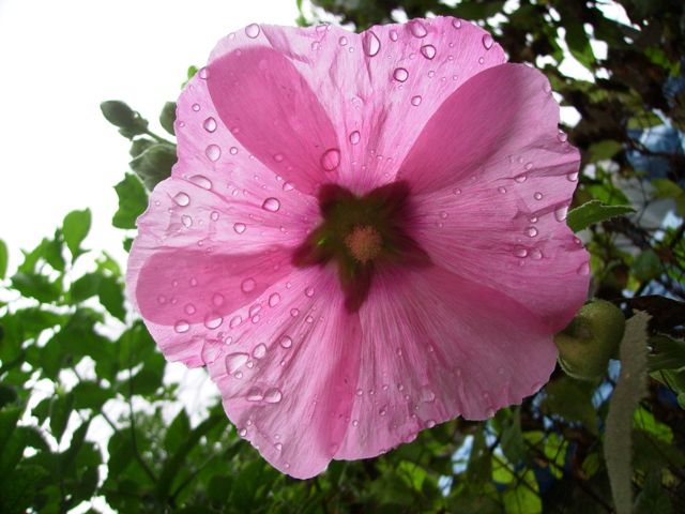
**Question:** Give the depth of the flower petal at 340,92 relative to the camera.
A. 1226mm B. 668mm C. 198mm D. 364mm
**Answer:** C

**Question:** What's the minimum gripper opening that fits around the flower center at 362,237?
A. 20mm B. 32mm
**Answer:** B

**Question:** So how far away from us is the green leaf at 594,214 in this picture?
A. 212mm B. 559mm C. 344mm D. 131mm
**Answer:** A

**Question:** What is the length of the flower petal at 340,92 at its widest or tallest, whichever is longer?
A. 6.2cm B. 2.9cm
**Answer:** A

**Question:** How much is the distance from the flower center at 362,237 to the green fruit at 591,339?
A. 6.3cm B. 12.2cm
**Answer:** A

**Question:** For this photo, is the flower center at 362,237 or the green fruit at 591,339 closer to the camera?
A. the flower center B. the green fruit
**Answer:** B

